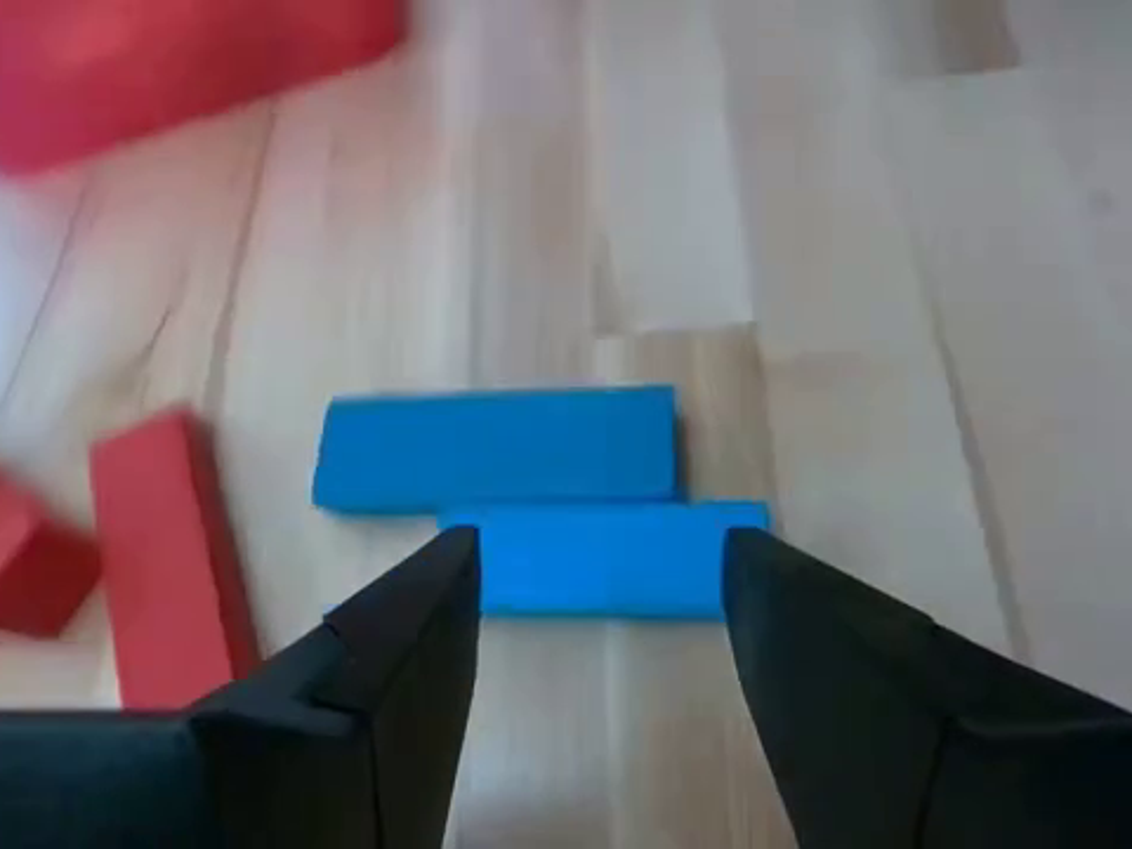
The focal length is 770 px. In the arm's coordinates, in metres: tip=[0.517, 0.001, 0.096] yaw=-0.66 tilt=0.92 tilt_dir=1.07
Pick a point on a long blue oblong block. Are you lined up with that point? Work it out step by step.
Long blue oblong block: pixel (621, 562)
Spot straight below the gripper: (655, 687)
Offset right in the picture ≈ -0.004 m
Offset up in the picture ≈ 0.023 m
Picture right, in the arm's axes = (cos(yaw), sin(yaw)) = (cos(-0.66), sin(-0.66)) = (0.790, -0.613)
Picture up, in the arm's axes = (-sin(yaw), cos(yaw)) = (0.613, 0.790)
Move = offset right × picture right + offset up × picture up = -0.004 × (0.790, -0.613) + 0.023 × (0.613, 0.790) = (0.011, 0.021) m
Goal = tip + move = (0.517, 0.001) + (0.011, 0.021) = (0.528, 0.022) m
Length of the move = √(0.011² + 0.021²) = 0.024 m
Lined up (within 0.02 m)? 0.024 ≥ 0.02, so no
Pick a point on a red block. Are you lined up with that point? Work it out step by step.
Red block: pixel (178, 602)
Spot straight below the gripper: (655, 687)
Offset right in the picture ≈ -0.111 m
Offset up in the picture ≈ 0.021 m
Picture right, in the arm's axes = (cos(yaw), sin(yaw)) = (cos(-0.66), sin(-0.66)) = (0.790, -0.613)
Picture up, in the arm's axes = (-sin(yaw), cos(yaw)) = (0.613, 0.790)
Move = offset right × picture right + offset up × picture up = -0.111 × (0.790, -0.613) + 0.021 × (0.613, 0.790) = (-0.075, 0.085) m
Goal = tip + move = (0.517, 0.001) + (-0.075, 0.085) = (0.442, 0.086) m
Length of the move = √((-0.075)² + 0.085²) = 0.113 m
Lined up (within 0.02 m)? 0.113 ≥ 0.02, so no
